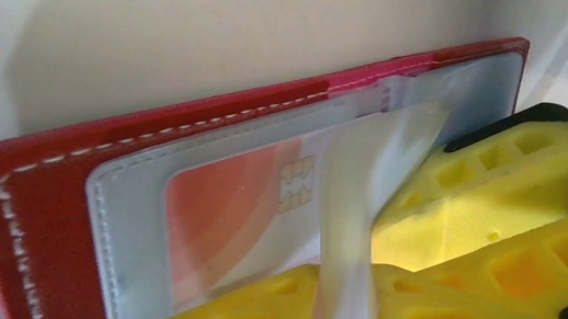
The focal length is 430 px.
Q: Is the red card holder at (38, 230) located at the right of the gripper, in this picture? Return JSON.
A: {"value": false}
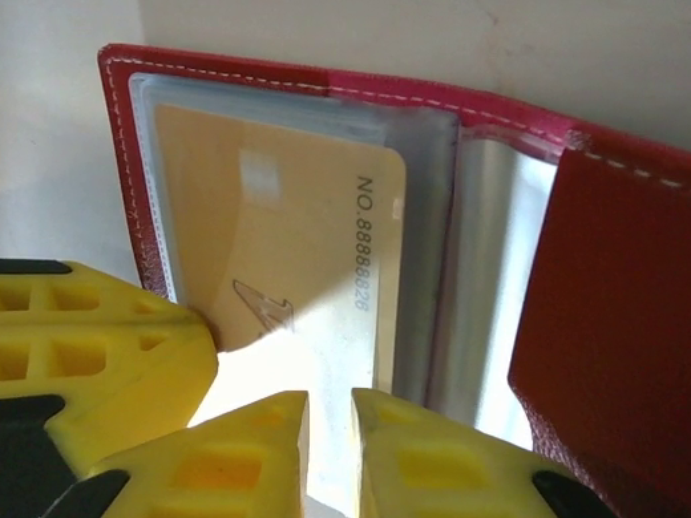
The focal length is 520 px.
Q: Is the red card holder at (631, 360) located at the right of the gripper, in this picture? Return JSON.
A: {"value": true}
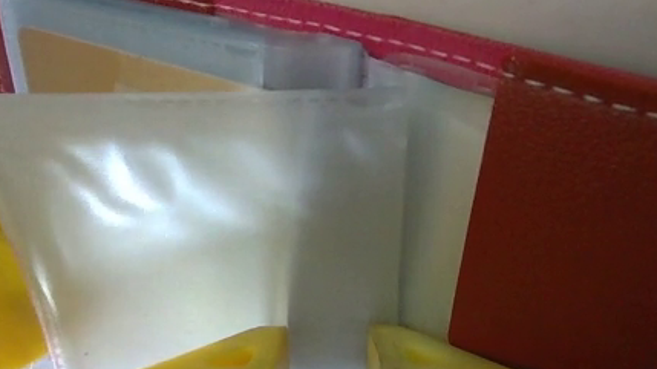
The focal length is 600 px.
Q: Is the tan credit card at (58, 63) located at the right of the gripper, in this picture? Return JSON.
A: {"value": false}
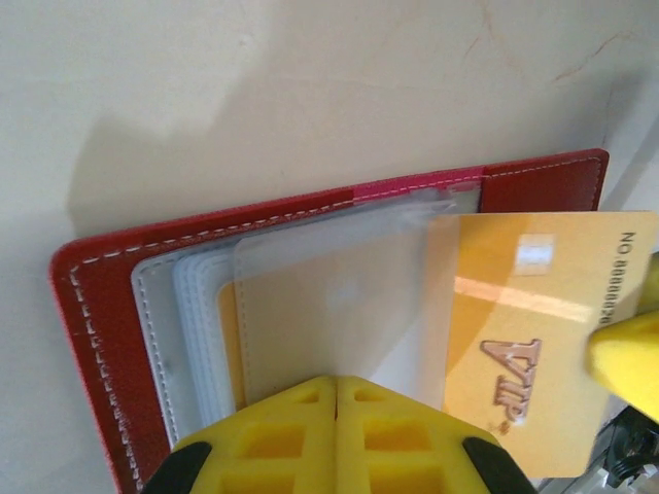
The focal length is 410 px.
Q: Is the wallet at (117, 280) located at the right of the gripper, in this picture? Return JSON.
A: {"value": false}
